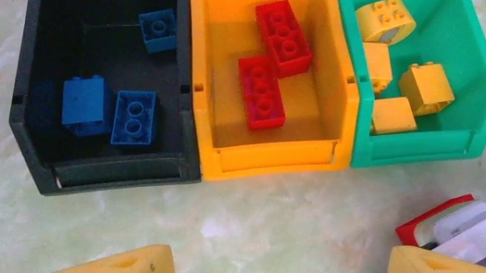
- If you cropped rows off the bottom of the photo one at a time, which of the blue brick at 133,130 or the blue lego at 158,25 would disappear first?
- the blue brick
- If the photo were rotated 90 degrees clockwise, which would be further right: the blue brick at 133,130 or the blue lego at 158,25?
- the blue lego
